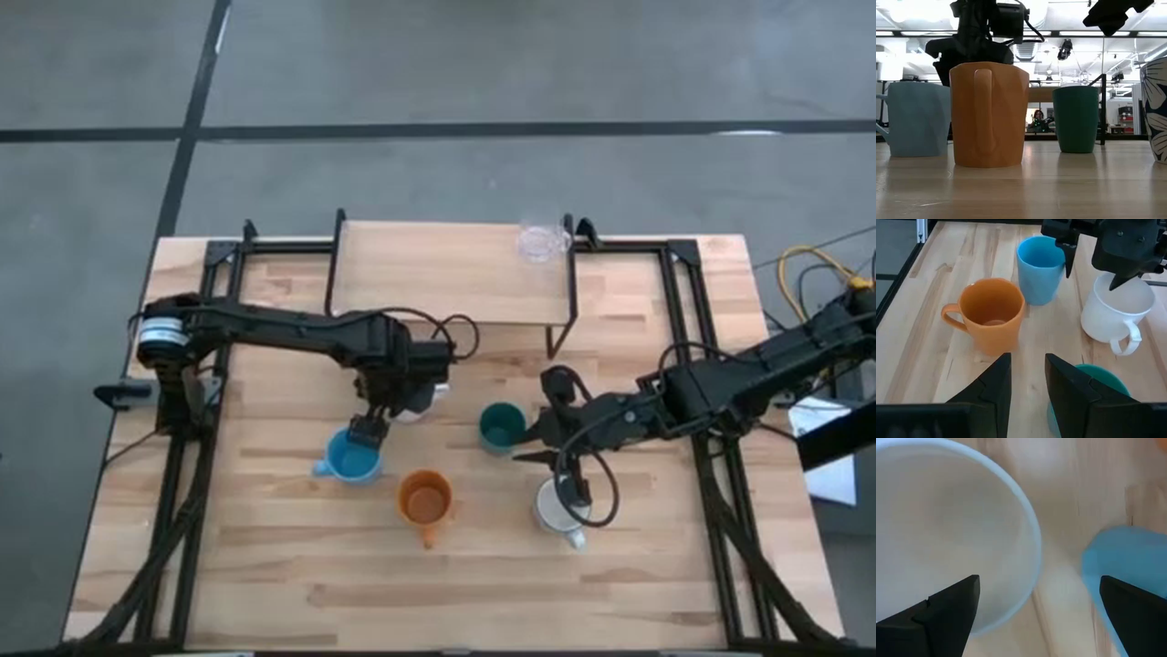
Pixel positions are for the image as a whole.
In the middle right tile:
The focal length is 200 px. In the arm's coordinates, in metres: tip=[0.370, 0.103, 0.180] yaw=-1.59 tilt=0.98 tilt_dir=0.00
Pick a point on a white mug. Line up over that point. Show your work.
White mug: pixel (1116, 314)
Where the gripper would land: (1025, 424)
Offset right in the image: about 0.119 m
Offset up in the image: about 0.113 m
Image right, in the arm's axes = (cos(yaw), sin(yaw)) = (cos(-1.59), sin(-1.59)) = (-0.019, -1.000)
Image up, in the arm's axes = (-sin(yaw), cos(yaw)) = (1.000, -0.019)
Move = offset right * image right + offset up * image up = 0.119 * (-0.019, -1.000) + 0.113 * (1.000, -0.019) = (0.111, -0.121) m
Goal = tip + move = (0.370, 0.103) + (0.111, -0.121) = (0.481, -0.018) m
Length of the move = sqrt(0.111^2 + (-0.121)^2) = 0.164 m
Lined up before the move (within 0.02 m)? 0.164 >= 0.02, so no
